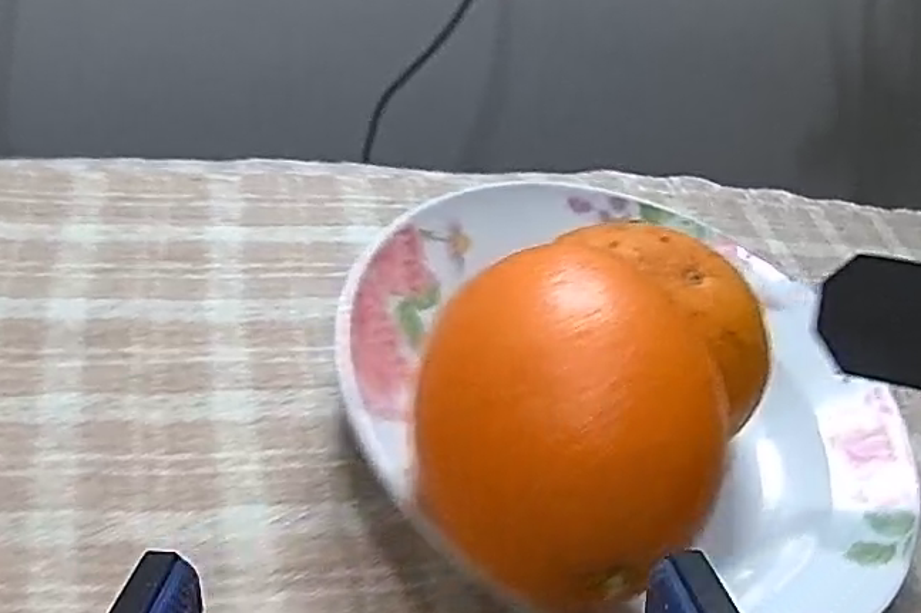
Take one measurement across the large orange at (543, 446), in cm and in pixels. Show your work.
Real size ≈ 6.2 cm
Edge pixels: (446, 537), (682, 316)
Size in pixels = √((682 − 446)² + (537 − 316)²) = 323 px
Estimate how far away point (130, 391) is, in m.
0.234
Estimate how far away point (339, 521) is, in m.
0.222
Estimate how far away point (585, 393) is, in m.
0.151
